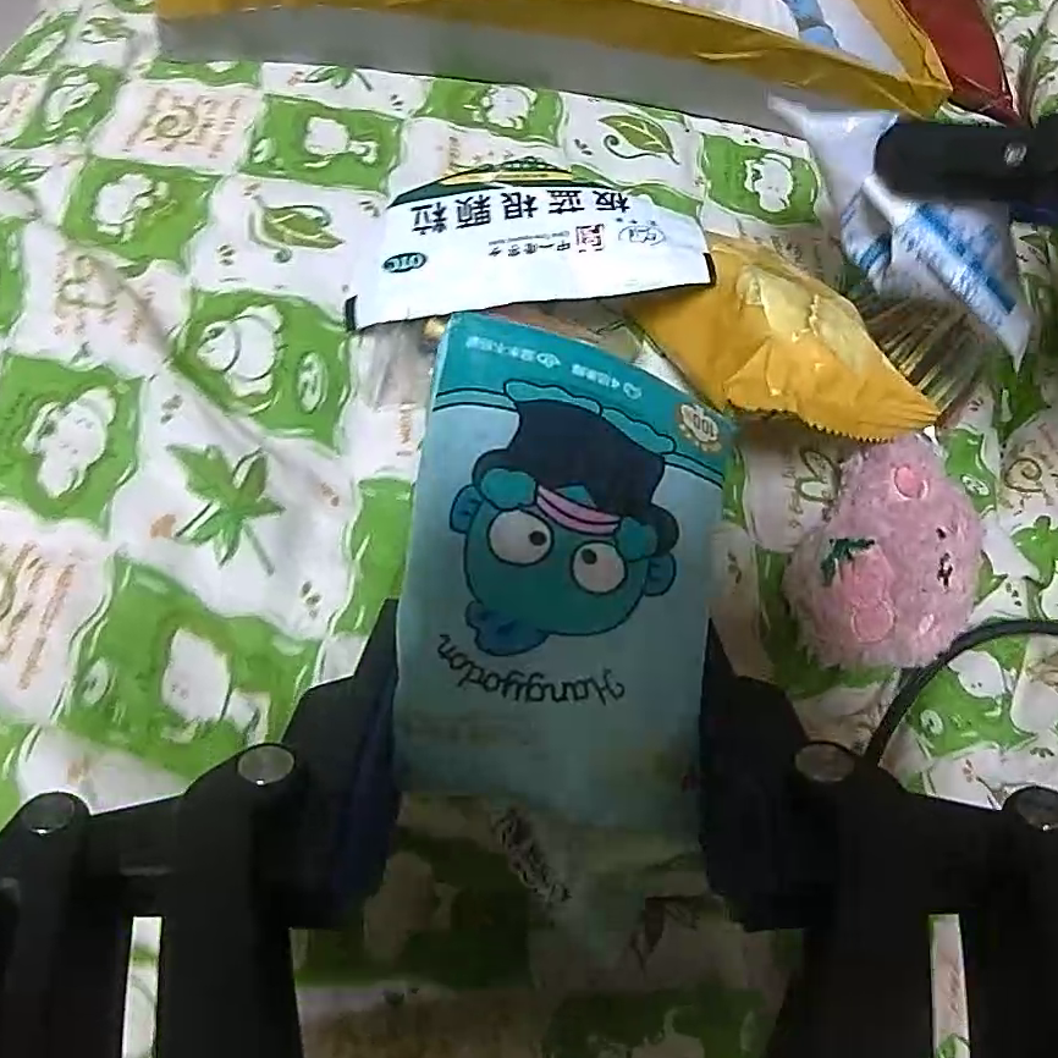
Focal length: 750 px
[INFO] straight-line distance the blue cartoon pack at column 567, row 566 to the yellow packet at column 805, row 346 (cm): 8.4
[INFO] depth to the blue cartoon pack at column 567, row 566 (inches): 3.9
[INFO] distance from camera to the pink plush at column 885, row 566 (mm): 152
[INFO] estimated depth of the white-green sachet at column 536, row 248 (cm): 16.8
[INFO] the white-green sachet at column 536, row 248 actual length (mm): 82
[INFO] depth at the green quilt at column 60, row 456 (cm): 13.7
